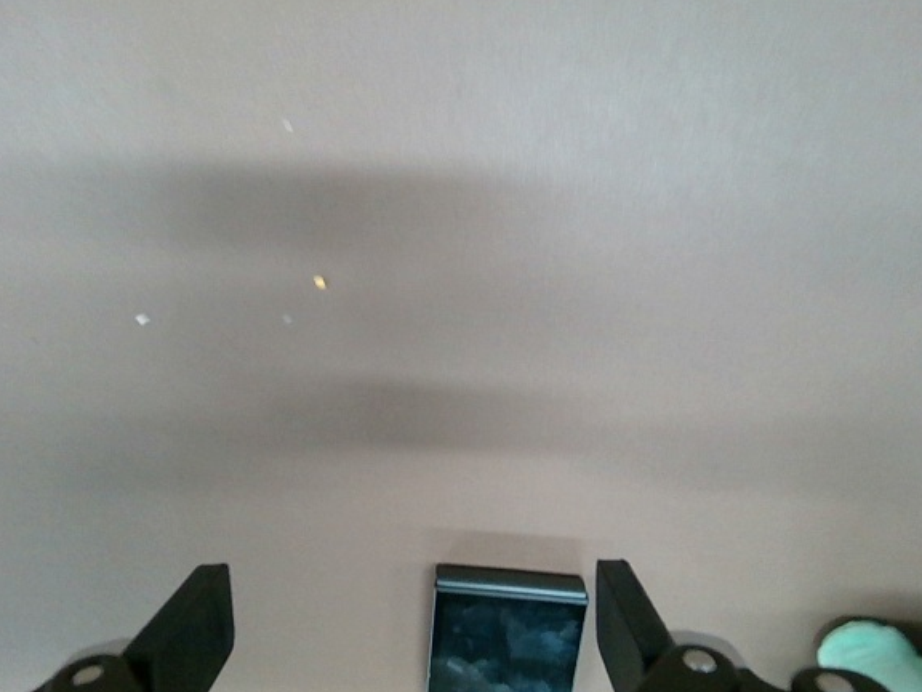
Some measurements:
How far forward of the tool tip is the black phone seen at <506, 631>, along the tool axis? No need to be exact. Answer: 0.12 meters.
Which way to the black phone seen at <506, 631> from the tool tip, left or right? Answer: Right.
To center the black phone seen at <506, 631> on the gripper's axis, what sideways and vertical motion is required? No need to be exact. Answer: 0.04 meters to the right, 0.09 meters down.
